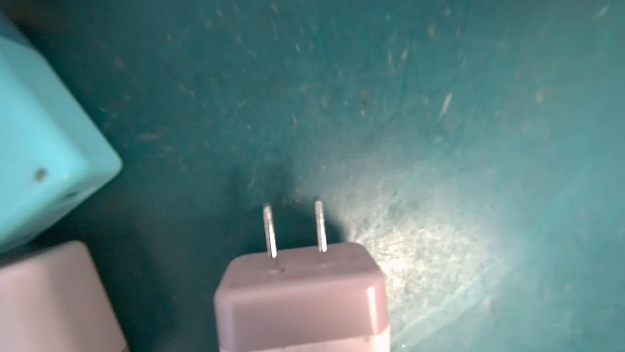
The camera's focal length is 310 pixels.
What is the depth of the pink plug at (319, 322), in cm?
7.3
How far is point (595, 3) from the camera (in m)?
0.10
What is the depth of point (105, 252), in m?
0.09
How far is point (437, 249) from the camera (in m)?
0.10
